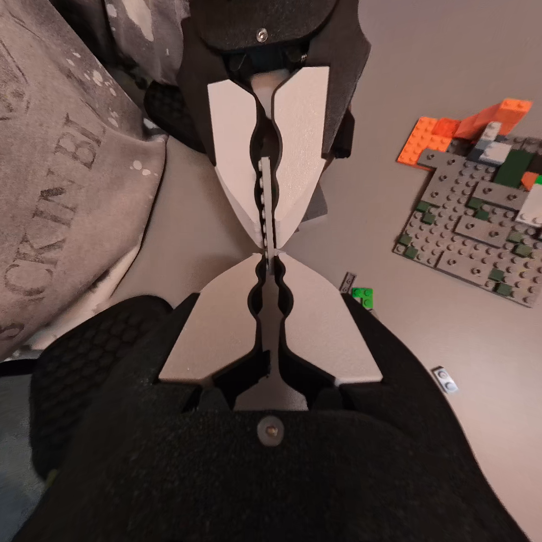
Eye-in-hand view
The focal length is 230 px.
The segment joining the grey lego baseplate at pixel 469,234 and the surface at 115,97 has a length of 361 mm.
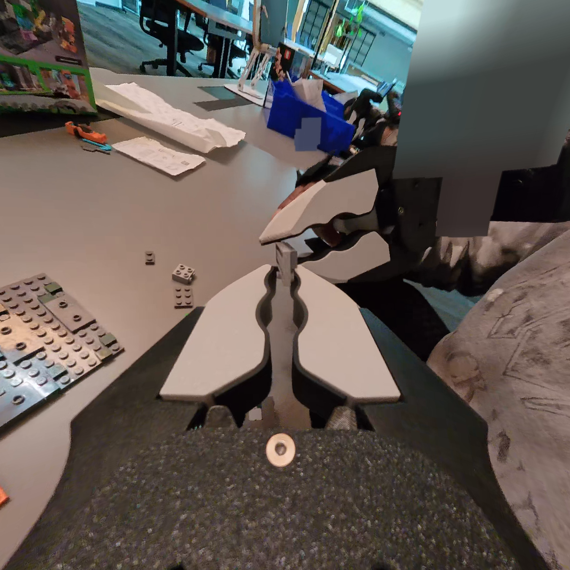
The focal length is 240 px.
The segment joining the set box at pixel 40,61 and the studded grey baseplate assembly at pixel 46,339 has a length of 394 mm.
